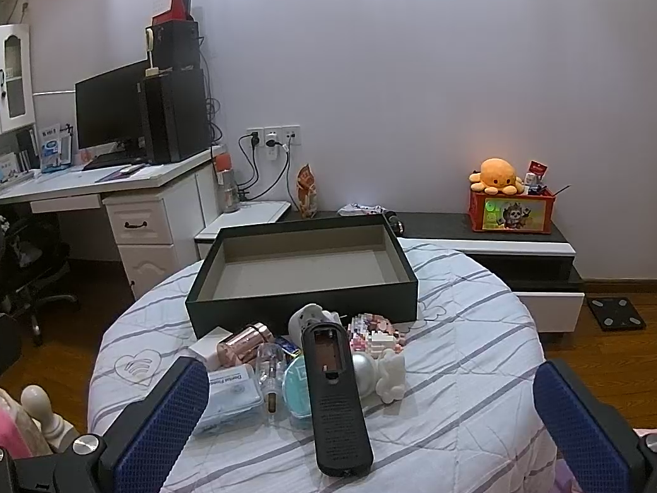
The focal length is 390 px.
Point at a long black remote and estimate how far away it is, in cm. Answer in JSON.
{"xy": [338, 419], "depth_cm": 30.2}
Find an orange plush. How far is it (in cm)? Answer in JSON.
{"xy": [496, 177], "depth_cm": 140.4}
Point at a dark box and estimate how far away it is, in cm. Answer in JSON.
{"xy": [345, 265], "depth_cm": 61.6}
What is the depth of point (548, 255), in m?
1.312
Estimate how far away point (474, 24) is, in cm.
134.0
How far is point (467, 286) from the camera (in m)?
0.544
